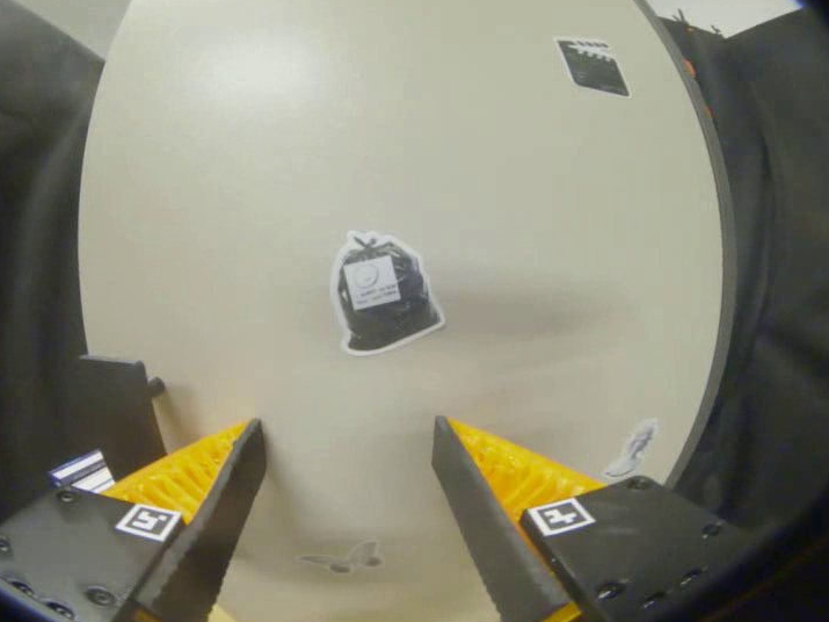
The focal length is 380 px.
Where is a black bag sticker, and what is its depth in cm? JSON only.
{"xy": [380, 284], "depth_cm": 14.5}
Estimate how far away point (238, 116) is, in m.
0.15
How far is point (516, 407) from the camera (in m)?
0.14
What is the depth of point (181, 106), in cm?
15.1
